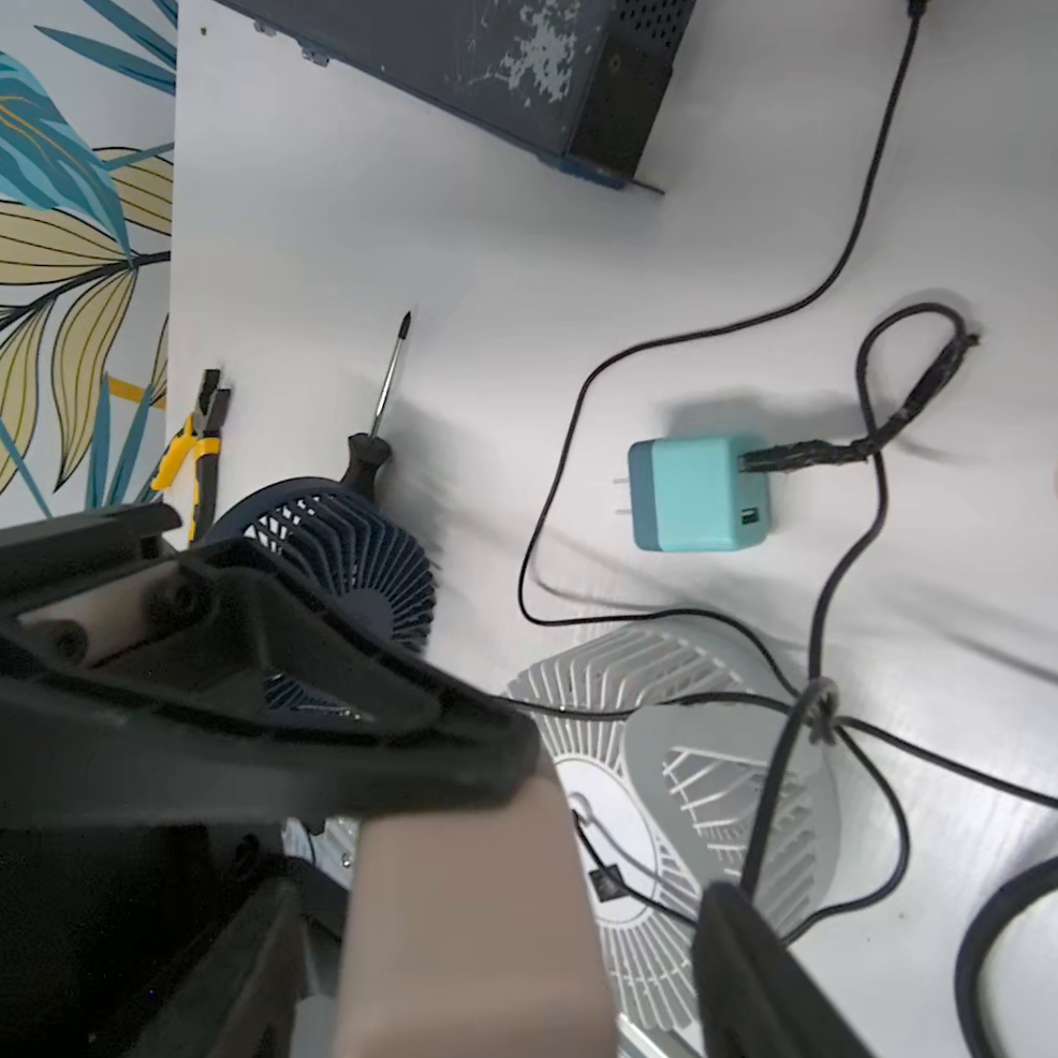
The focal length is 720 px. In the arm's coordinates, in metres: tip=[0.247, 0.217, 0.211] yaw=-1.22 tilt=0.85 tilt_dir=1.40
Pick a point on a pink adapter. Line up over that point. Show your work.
Pink adapter: at (459, 910)
Spot straight below the gripper: (925, 637)
Gap right in the image ≈ 0.013 m (as if seen from straight overhead; perspective puts the point's pixel left of the landing spot)
Gap up in the image ≈ 0.014 m (as if seen from straight overhead; perspective puts the point's pixel below the landing spot)
Image right, in the arm's axes = (cos(yaw), sin(yaw)) = (cos(-1.22), sin(-1.22)) = (0.344, -0.939)
Image up, in the arm's axes = (-sin(yaw), cos(yaw)) = (0.939, 0.344)
Move = gap right × image right + gap up × image up = 0.013 × (0.344, -0.939) + 0.014 × (0.939, 0.344) = (0.018, -0.007) m
New position = tip + move = (0.247, 0.217) + (0.018, -0.007) = (0.265, 0.210) m
Distance to move = √(0.018² + (-0.007)²) = 0.019 m
Already lined up (within 0.02 m)? 0.019 < 0.02, so yes
